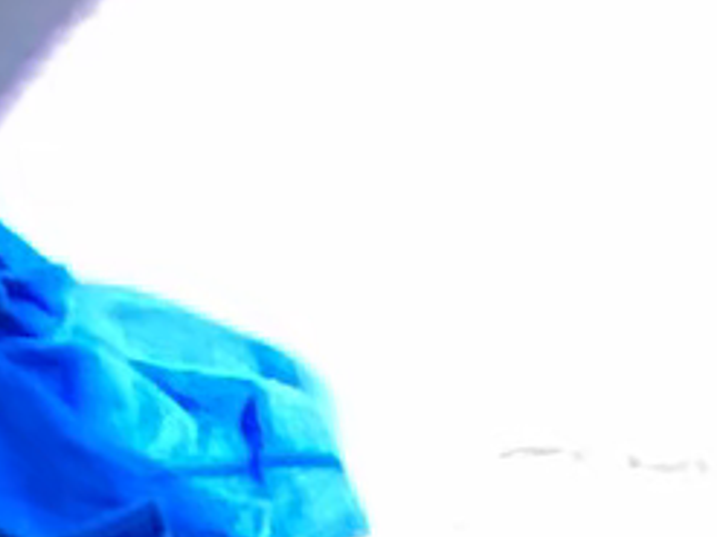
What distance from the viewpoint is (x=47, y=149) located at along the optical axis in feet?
2.73

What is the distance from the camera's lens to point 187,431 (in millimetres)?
755

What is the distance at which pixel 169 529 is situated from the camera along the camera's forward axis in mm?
699

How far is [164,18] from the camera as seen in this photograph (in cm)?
79.7

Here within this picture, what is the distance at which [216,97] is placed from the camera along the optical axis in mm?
831

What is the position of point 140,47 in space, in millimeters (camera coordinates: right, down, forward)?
(-85, -87, 806)

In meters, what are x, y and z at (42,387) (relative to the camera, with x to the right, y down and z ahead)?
(-0.115, 0.044, 0.745)

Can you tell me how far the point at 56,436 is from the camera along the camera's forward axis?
73.2 cm

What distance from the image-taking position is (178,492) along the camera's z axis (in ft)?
2.39

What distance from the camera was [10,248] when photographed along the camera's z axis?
81.7 cm

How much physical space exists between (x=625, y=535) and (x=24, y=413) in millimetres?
223

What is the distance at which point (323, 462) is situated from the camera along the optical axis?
72.1 centimetres

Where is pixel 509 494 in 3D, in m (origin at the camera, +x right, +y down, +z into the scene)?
(0.056, 0.084, 0.734)
